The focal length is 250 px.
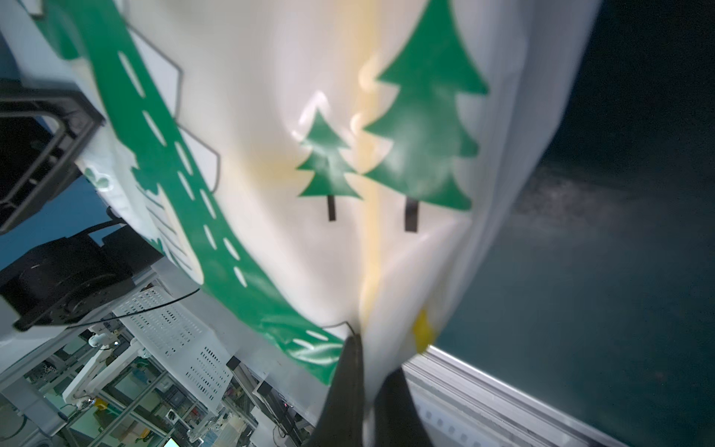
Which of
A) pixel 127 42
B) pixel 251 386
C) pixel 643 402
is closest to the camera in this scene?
pixel 127 42

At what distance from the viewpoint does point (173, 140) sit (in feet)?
0.270

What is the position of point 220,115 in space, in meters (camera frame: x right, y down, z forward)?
(-0.035, -0.025, 0.065)

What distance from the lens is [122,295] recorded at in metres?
0.337

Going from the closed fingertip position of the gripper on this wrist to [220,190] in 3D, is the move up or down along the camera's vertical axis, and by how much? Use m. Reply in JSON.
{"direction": "up", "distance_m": 0.059}

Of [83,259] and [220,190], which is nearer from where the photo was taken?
[220,190]

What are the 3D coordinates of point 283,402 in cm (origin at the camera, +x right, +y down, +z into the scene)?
(-20.5, 49.7, 71.8)

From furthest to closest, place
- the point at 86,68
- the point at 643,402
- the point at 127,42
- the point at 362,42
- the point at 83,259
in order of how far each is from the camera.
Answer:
the point at 83,259 > the point at 643,402 > the point at 86,68 > the point at 127,42 > the point at 362,42

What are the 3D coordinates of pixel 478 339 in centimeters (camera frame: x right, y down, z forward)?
(7.7, 7.2, 15.7)

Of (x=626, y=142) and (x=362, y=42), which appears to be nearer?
(x=362, y=42)

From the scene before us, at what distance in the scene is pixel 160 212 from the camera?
4.85 inches

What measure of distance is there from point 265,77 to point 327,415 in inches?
2.95

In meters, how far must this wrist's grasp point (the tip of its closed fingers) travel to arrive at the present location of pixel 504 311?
0.091

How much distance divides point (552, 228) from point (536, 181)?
2.1cm

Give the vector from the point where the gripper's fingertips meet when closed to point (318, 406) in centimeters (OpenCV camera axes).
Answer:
(-7.2, 29.3, 39.0)

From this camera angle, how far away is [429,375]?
0.204 meters

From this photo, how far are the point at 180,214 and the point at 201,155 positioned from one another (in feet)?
0.163

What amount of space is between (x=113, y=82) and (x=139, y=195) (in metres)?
0.060

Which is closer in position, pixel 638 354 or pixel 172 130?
pixel 172 130

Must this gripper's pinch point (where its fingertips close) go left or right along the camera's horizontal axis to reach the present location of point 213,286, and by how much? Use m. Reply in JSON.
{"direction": "left", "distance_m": 0.077}

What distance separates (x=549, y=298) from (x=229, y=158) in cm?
14.8

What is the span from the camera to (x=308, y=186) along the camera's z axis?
0.068 meters

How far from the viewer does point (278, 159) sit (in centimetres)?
6.5

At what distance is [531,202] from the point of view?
10.3 centimetres

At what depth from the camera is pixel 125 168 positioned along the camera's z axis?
11.9cm

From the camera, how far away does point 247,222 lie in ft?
0.285
